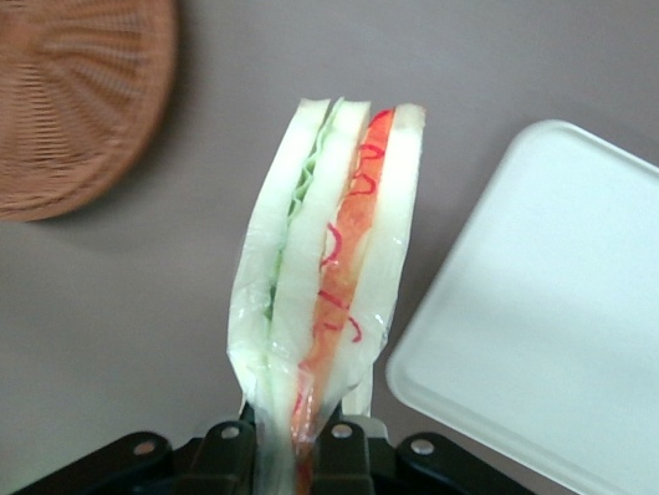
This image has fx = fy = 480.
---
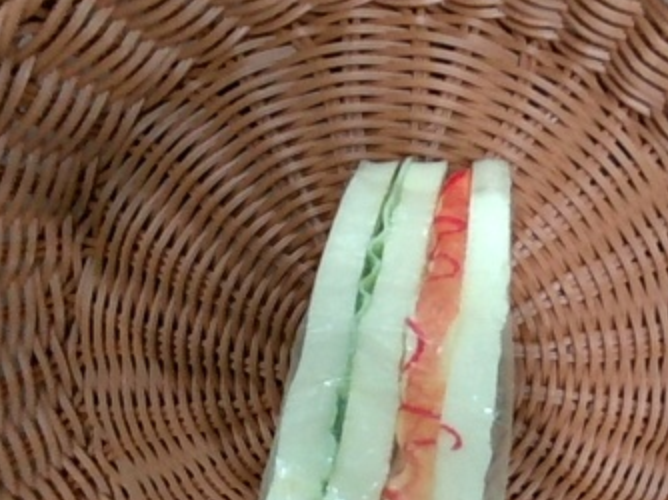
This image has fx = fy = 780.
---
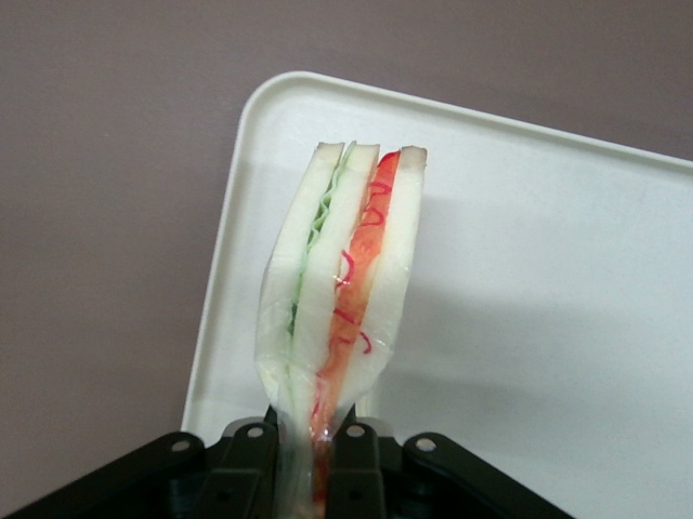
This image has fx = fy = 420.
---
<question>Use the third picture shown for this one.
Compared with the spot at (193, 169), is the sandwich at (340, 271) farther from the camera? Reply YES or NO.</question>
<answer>NO</answer>
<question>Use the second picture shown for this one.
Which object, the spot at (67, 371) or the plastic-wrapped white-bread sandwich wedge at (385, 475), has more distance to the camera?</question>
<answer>The spot at (67, 371) is farther.</answer>
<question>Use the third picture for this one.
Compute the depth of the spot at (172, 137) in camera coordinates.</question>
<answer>About 9.8in.</answer>
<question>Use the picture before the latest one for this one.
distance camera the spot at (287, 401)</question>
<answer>Depth: 7.4in.</answer>
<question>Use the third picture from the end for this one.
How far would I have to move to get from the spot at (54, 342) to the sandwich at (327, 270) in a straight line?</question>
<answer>About 16.6in, straight-line.</answer>
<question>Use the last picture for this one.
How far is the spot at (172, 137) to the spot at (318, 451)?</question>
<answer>They're about 8.2in apart.</answer>
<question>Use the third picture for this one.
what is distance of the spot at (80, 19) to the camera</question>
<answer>9.6in, roughly.</answer>
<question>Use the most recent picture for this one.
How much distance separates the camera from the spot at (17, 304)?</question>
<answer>Its depth is about 10.5in.</answer>
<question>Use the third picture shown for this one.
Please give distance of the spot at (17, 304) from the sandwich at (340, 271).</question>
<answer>Best guess: 9.8in.</answer>
